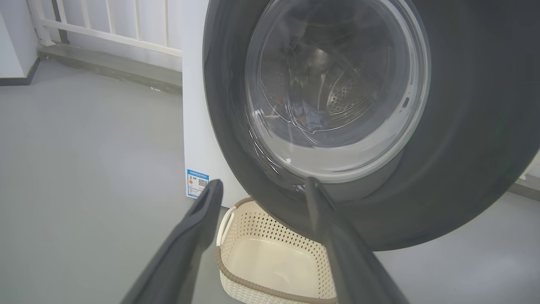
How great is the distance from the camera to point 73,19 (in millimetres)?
1193

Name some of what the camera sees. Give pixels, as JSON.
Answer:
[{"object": "door glass", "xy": [338, 93]}]

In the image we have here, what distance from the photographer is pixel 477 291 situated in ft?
1.889

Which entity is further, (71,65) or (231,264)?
(71,65)

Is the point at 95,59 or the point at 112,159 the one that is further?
the point at 95,59

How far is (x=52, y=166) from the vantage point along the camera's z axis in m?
0.643

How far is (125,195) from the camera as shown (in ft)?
2.022

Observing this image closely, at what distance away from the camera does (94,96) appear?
105.6 centimetres

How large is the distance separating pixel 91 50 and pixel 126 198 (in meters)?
1.326

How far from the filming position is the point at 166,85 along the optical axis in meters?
1.171

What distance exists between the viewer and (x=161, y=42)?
1.183 metres

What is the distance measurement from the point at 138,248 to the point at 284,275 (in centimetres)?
37.2

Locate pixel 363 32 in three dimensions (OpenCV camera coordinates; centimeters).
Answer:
(16.5, -20.4, 35.3)

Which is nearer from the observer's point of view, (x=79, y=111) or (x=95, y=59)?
(x=79, y=111)

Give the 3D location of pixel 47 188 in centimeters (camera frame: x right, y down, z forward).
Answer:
(-66.1, 11.7, 57.6)

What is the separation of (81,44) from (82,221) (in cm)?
142.0

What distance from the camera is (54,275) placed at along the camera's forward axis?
1.349 ft

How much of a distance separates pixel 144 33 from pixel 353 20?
1.297 m
